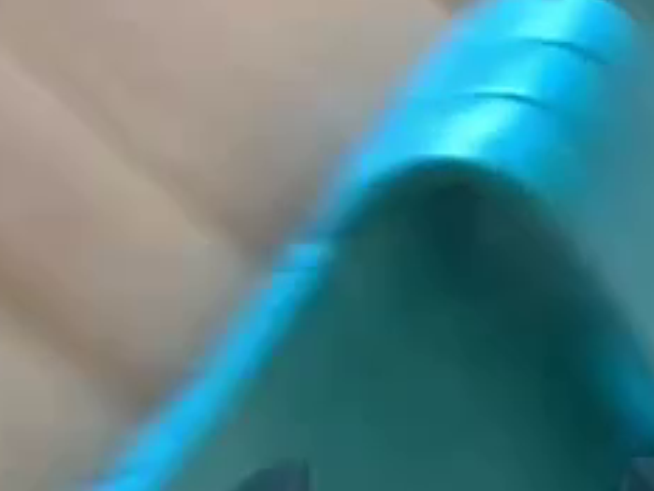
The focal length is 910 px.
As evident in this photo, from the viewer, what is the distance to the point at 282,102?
209 mm

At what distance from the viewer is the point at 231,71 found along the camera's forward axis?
20.4 centimetres

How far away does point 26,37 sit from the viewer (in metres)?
0.184

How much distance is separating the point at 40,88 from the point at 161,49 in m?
0.027

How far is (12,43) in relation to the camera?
18.2 cm

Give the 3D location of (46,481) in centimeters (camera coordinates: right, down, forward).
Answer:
(-5.1, 4.4, 16.9)

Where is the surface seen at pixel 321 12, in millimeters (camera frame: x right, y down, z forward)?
(-1, -53, 219)

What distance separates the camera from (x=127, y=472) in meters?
0.173

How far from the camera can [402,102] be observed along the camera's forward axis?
0.740 ft

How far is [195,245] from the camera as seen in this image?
0.631ft

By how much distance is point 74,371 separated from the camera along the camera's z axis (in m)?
0.176

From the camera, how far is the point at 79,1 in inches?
7.50

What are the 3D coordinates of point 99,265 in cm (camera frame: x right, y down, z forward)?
(-4.3, 0.4, 18.2)
